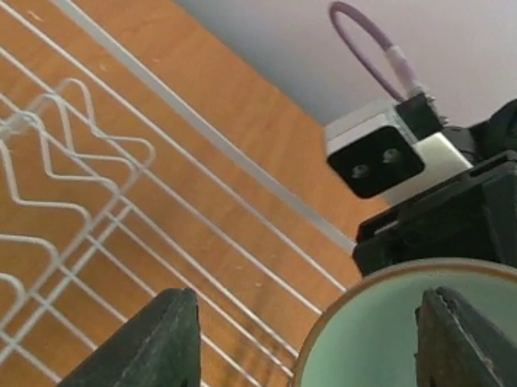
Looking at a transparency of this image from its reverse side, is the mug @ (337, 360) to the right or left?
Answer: Left.
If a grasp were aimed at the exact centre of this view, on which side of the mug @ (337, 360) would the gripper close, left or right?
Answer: Left.
